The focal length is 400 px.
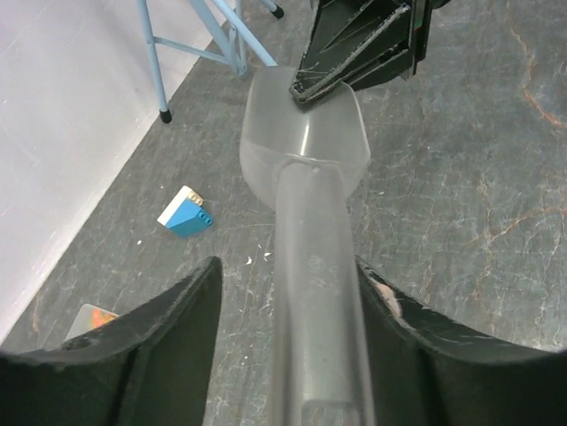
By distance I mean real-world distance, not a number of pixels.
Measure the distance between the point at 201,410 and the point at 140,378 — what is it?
0.168 feet

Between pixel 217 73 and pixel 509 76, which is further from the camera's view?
pixel 217 73

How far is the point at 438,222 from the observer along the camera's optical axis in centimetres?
42.9

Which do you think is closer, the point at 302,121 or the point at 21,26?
the point at 302,121

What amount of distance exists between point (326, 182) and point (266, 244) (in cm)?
35.6

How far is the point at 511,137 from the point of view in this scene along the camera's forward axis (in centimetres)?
44.2

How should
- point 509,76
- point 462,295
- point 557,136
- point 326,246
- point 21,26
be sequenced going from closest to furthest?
1. point 326,246
2. point 462,295
3. point 557,136
4. point 509,76
5. point 21,26

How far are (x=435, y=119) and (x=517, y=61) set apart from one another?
0.123m

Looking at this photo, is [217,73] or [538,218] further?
[217,73]

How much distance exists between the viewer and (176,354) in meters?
0.085

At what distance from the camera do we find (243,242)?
52.5 cm

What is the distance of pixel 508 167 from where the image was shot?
0.426 meters

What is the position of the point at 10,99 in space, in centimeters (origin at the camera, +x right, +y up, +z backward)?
(-40.3, 16.7, -59.0)

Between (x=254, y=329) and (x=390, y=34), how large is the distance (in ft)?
1.118

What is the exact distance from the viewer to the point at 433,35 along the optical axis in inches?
22.29

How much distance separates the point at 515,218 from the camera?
1.305 feet

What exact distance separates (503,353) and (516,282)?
0.360 meters

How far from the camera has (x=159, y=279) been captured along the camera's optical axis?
55.4 cm

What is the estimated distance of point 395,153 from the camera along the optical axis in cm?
49.6

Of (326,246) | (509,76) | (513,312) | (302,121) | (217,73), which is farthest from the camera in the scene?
(217,73)

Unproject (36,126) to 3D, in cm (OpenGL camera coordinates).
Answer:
(-38.5, 13.5, -62.3)

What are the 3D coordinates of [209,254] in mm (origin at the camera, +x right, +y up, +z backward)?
(-99, -55, -539)

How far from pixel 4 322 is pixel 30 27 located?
45.7cm
